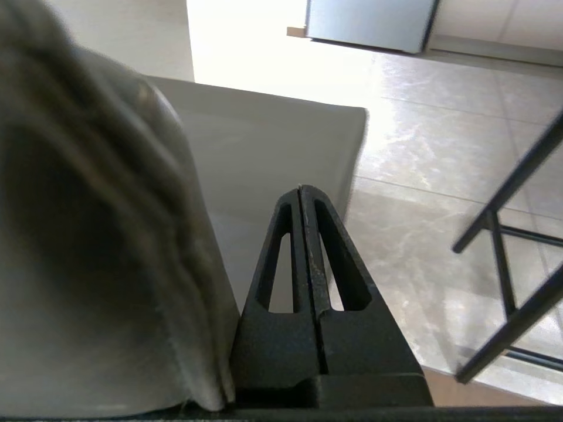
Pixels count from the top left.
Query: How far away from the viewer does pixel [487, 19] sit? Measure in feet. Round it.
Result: 6
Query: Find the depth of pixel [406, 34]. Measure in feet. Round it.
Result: 7
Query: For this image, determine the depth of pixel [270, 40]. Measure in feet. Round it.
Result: 7
